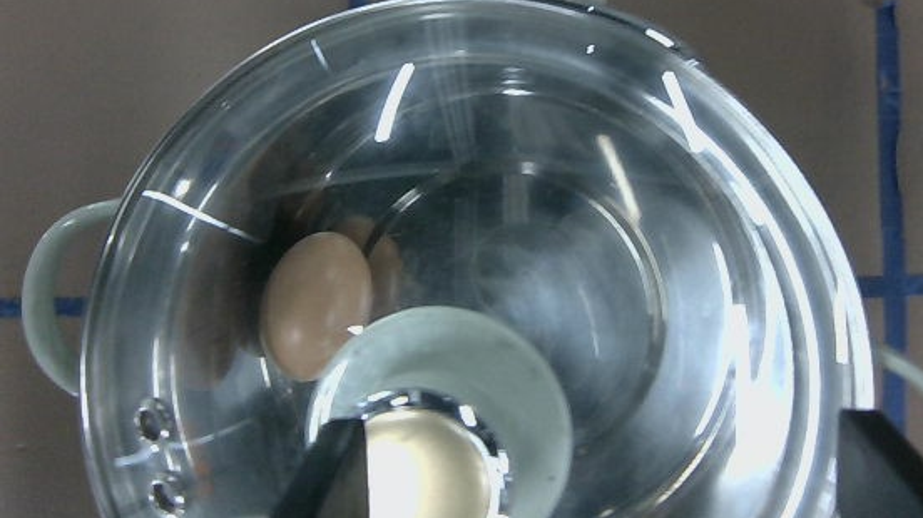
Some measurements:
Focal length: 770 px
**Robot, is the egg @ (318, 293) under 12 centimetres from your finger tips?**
No

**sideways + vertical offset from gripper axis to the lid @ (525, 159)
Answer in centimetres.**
Shift 1.8 centimetres left and 4.1 centimetres up.

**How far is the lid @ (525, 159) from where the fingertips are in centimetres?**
About 16.4 centimetres straight-line.

